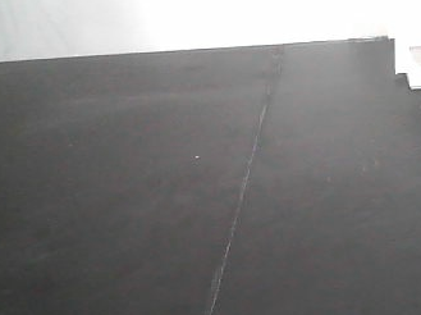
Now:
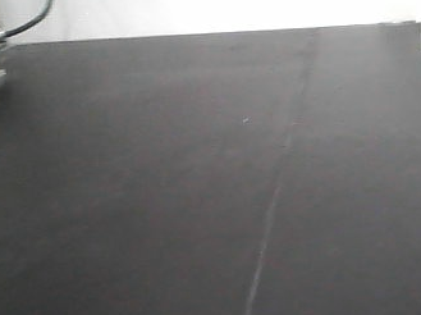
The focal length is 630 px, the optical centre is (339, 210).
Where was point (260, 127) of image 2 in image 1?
[215, 162]
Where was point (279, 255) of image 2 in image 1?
out of view
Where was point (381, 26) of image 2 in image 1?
[351, 42]
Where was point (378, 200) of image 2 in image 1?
[347, 254]
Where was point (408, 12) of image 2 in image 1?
[379, 27]
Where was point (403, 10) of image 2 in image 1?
[374, 26]
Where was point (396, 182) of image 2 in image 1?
[367, 230]
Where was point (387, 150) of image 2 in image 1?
[357, 190]
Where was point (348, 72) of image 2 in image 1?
[315, 96]
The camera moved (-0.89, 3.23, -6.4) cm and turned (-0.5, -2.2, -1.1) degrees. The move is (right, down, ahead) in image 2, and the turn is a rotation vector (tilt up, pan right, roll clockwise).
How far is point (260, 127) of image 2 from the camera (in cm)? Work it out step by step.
Match in image 1: (215, 162)
Lens distortion: small
With the camera's turn undone = (215, 162) rotated by (0.5, 2.2, 1.1) degrees = (241, 155)
Parallax in y = 155 - 127 = 28 px
Pixels from centre = 155 - 210 = -55 px
Depth = (focal length · move down - pixels from centre · move ahead) / parallax = (630 · 3.23 - (-55) · (-6.4)) / 28 = (2034.9 - 352) / 28 = 1682.9 / 28 = 60.1 cm
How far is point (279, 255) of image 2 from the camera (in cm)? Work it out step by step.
Match in image 1: out of view, so can't triangulate
Estimated depth ≈ 41.9 cm
